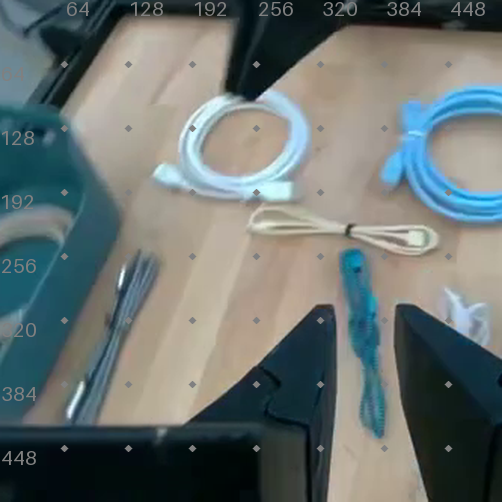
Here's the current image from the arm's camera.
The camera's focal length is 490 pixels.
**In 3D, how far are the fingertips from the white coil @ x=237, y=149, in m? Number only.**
0.434

